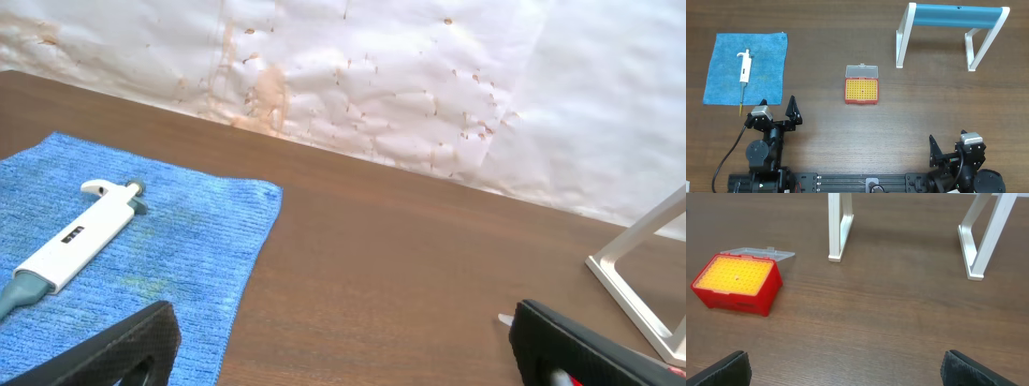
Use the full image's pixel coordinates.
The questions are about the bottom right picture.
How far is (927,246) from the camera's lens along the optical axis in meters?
0.52

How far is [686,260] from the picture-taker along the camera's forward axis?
47.8 cm

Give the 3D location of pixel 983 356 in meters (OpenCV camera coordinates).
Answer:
(0.191, 0.102, 0.353)

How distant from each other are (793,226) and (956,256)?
392mm

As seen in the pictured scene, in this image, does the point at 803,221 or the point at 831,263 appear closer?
the point at 831,263

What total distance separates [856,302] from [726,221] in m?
0.43

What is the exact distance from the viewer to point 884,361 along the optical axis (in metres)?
0.35

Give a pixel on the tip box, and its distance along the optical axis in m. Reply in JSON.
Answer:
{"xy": [737, 283], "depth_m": 0.364}

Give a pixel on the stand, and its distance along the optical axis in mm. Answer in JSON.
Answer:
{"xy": [834, 216], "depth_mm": 418}

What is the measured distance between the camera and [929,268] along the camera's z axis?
470 mm

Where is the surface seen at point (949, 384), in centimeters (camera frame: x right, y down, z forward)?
(3.8, 3.9, 9.6)

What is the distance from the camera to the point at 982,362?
34.7cm

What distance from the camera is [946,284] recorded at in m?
0.44

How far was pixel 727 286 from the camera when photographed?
35.9 cm

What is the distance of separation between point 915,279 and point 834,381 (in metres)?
0.25

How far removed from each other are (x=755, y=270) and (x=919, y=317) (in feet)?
0.97

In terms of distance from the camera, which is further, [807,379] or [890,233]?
[890,233]

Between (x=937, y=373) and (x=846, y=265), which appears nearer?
(x=937, y=373)

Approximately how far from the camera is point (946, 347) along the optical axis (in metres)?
0.36
